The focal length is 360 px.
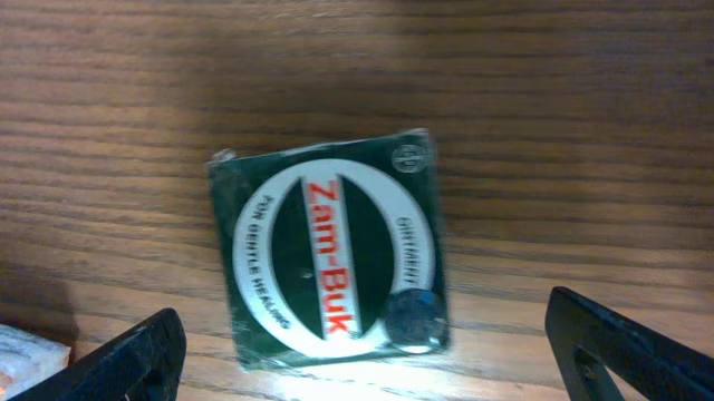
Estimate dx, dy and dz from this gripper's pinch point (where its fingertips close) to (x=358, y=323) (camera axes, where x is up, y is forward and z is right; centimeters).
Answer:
(0.0, 0.6, 0.2)

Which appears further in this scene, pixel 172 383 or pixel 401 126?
pixel 401 126

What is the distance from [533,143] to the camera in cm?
11.8

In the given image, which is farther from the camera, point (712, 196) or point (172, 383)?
point (712, 196)

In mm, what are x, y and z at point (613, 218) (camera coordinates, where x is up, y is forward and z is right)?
(-7, 118, 86)

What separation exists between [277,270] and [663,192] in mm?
125

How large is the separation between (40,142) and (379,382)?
0.150m

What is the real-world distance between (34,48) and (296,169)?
11.1 centimetres

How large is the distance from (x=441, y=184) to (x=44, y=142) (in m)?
0.142

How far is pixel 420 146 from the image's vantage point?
0.319ft

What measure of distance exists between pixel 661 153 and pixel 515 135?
0.153 ft

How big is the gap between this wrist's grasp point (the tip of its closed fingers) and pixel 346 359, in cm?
1.3

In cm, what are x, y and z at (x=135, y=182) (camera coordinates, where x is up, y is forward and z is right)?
(0.6, 12.8, -7.8)

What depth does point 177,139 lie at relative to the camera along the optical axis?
0.126 meters

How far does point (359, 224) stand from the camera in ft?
0.324

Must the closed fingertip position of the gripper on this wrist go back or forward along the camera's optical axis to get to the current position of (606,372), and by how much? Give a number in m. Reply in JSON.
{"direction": "back", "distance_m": 0.025}

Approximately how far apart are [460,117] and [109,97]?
0.399 feet

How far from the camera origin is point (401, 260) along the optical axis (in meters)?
0.099

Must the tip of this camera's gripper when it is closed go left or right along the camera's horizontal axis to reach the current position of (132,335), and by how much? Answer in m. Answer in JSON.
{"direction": "left", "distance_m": 0.045}

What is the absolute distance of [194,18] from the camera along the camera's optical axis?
0.122 m

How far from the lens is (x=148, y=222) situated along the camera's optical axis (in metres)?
0.129

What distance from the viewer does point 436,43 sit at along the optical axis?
11.8cm

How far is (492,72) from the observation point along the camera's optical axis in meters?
0.117

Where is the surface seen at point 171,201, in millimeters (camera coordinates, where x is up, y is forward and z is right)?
(-1, 128, -65)
